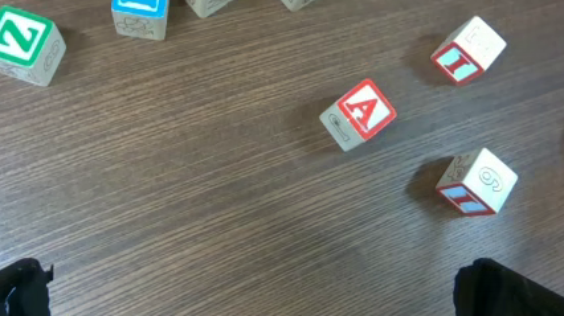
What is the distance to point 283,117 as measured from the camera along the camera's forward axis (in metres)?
0.28

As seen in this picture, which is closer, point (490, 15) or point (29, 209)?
point (29, 209)

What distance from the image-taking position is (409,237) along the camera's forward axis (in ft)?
0.92

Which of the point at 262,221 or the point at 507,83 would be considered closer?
the point at 262,221

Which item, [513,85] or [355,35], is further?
[513,85]

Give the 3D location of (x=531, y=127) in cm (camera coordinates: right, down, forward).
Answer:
(18.2, -2.3, 32.1)

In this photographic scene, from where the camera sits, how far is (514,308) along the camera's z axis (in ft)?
0.28

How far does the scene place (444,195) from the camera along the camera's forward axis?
286 millimetres

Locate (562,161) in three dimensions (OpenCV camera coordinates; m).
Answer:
(0.203, 0.002, 0.321)

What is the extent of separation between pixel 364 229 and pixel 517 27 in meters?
0.21

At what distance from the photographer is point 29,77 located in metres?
0.23

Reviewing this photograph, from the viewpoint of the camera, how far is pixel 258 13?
0.29 meters

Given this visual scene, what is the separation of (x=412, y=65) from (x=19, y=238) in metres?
0.27

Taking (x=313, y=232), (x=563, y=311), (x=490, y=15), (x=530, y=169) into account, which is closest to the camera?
(x=563, y=311)

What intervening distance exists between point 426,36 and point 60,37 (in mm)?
248

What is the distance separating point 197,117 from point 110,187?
0.07 meters

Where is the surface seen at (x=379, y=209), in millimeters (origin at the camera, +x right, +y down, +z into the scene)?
(61, 32, 279)

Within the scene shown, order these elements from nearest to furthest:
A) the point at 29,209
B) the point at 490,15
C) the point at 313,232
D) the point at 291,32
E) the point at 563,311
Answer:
the point at 563,311 < the point at 29,209 < the point at 313,232 < the point at 291,32 < the point at 490,15

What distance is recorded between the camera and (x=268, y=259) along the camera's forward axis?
256 mm

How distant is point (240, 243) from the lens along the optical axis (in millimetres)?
254

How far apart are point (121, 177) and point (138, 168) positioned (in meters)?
0.01

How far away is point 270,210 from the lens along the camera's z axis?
0.859 ft

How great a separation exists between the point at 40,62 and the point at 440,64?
0.26m
